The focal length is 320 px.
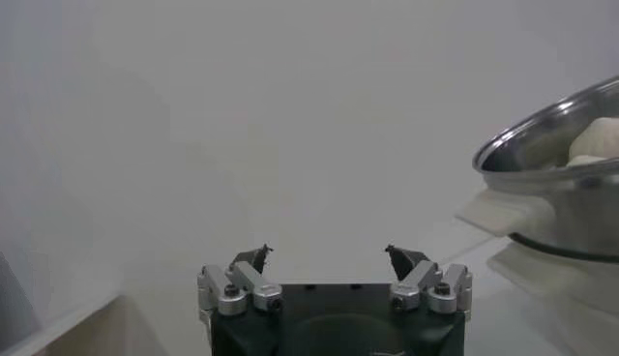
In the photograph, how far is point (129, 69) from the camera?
57.8 cm

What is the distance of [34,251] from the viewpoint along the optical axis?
2.038 ft

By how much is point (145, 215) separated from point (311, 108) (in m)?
0.376

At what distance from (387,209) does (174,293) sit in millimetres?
447

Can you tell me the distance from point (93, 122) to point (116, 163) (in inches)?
3.38

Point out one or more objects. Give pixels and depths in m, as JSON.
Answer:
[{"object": "steamer", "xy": [561, 183], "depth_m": 0.224}]

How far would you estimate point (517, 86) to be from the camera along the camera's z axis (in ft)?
1.876

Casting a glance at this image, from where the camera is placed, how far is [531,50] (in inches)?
22.20

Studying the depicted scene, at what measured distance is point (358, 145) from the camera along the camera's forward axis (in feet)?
1.930

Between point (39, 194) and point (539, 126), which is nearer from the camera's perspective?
point (539, 126)

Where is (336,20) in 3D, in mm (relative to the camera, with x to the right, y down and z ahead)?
(44, -281, 562)

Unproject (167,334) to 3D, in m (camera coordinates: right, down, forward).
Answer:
(-0.288, 0.310, 0.633)

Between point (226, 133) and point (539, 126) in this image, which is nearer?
point (539, 126)

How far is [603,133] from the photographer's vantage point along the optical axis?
1.059 feet

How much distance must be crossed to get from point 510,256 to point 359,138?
33.8 cm

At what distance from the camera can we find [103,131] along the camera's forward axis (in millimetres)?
592

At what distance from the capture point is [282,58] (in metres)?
0.571

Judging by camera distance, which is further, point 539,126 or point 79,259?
point 79,259
